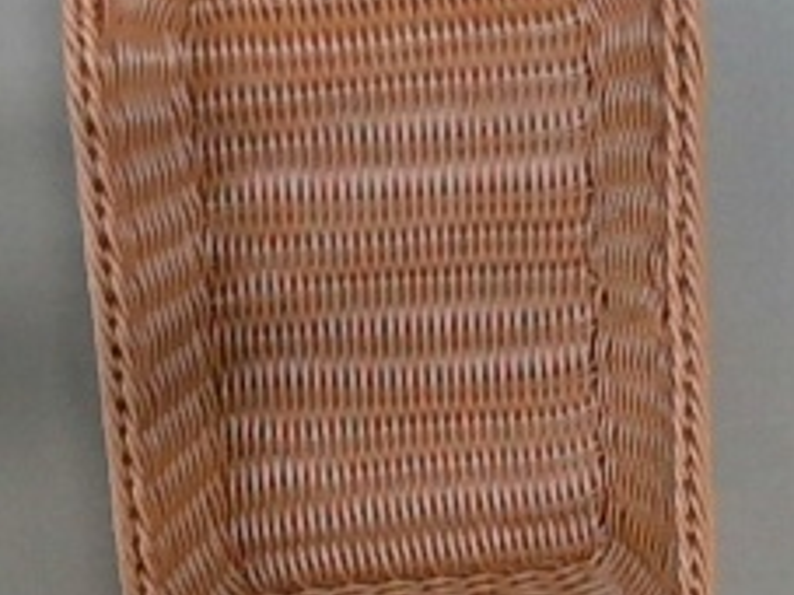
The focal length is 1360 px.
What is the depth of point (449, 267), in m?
0.592
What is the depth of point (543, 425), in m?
0.606
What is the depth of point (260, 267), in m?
0.593
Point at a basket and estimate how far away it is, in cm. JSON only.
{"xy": [386, 127], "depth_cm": 58.1}
